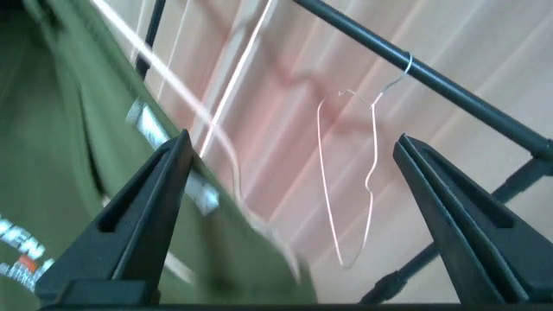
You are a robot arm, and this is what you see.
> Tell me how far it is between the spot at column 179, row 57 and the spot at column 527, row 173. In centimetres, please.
75.2 cm
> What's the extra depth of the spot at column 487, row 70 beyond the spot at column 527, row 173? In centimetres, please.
12.0 cm
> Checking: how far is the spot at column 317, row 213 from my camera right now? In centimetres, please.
76.1 cm
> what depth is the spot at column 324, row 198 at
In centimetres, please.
73.4 cm
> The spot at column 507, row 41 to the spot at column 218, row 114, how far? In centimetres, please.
62.4 cm
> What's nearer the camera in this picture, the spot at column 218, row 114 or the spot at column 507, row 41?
the spot at column 507, row 41
